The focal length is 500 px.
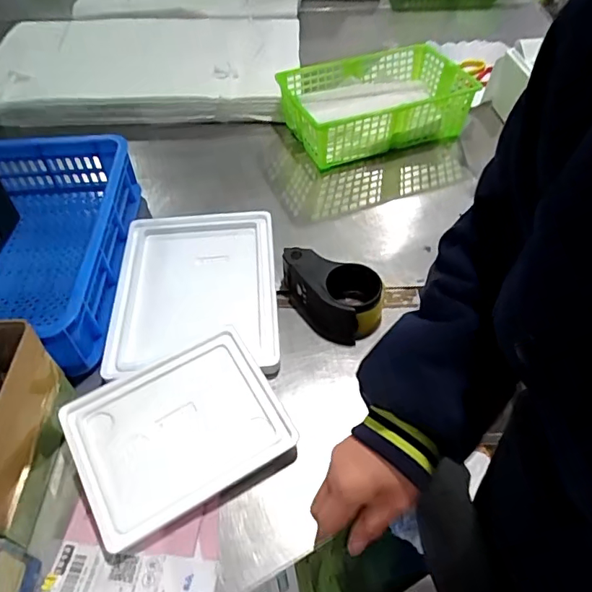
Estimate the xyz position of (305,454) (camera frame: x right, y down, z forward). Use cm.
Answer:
(1.1, 18.5, 58.3)

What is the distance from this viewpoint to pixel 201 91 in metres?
0.975

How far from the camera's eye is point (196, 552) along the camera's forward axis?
515 millimetres

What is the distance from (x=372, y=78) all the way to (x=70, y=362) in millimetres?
783

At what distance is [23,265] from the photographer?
2.494 feet

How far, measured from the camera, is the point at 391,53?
1.012 metres

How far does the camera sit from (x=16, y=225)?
80.3 cm

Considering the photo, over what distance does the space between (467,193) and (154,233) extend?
530mm

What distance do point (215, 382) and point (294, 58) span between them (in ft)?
3.274

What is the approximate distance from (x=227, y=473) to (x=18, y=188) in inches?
24.84

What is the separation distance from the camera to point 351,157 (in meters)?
0.936

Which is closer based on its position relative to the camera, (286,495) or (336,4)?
(286,495)

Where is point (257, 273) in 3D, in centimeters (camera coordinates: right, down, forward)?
(-5.8, -3.4, 74.7)

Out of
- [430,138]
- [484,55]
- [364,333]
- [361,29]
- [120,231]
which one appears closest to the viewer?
[364,333]

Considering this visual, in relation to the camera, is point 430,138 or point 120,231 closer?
point 120,231

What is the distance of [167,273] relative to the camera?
2.382ft

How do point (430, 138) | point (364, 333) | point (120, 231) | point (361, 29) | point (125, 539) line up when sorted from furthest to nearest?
point (361, 29) > point (430, 138) > point (120, 231) > point (364, 333) > point (125, 539)

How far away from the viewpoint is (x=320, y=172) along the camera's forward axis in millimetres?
921

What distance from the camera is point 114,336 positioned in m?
0.663

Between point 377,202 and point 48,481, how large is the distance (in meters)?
0.645

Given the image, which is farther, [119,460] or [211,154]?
[211,154]

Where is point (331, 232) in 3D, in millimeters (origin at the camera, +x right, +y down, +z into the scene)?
(59, -104, 825)

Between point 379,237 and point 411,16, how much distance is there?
82.6 cm
